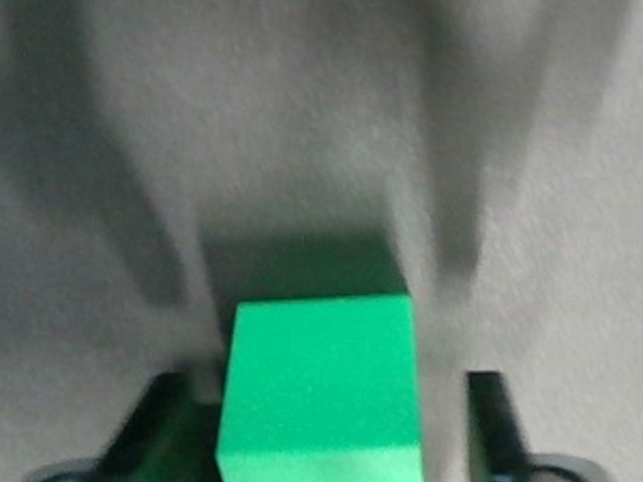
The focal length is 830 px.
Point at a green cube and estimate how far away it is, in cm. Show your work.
Position in the image: (320, 440)
Edges: (222, 433), (419, 421)
Size in pixels = √((419 - 222)² + (433 - 421)²) = 197 px
Physical size ≈ 3.2 cm
Depth = focal length × physical size / size in pixels = 830 × 3.2 / 197 = 13.5 cm
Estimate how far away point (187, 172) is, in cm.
14.7
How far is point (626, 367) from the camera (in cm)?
18.1
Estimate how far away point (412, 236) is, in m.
0.157
